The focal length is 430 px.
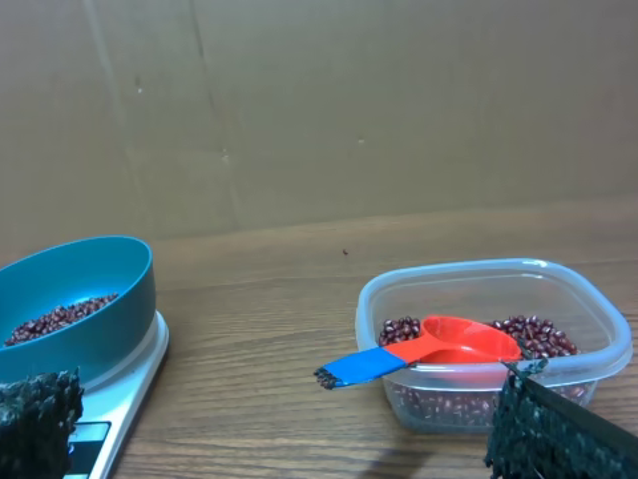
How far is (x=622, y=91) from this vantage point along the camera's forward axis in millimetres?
550

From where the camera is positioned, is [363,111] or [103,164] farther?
[103,164]

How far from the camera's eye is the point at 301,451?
29.4 centimetres

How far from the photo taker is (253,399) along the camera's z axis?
341mm

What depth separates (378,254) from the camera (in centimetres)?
52.9

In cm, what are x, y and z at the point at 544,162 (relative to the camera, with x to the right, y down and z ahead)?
(29.8, -10.2, 59.1)

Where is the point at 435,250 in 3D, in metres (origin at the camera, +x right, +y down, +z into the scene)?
(0.137, 0.013, 0.522)

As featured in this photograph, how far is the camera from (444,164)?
0.597 m

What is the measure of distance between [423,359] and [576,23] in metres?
0.479

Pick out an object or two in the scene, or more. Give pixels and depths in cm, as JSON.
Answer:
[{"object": "container", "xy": [453, 409], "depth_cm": 27.1}, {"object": "bowl", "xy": [47, 309], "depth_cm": 39.8}]

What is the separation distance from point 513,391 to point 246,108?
21.41 inches

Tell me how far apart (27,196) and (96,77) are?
23.1 centimetres

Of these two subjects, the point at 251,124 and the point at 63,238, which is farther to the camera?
the point at 63,238

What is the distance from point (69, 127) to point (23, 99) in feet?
0.239

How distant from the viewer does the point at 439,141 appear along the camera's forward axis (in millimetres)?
584

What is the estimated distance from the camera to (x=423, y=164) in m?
0.598

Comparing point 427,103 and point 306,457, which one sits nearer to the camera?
point 306,457

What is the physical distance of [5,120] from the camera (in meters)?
0.594
